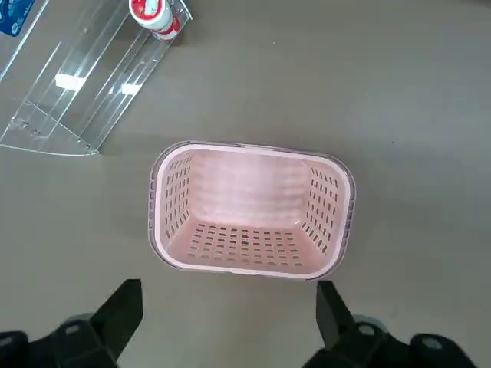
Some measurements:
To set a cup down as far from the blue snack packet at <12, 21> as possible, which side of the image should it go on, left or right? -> Right
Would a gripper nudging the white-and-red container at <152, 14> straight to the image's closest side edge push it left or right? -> Left
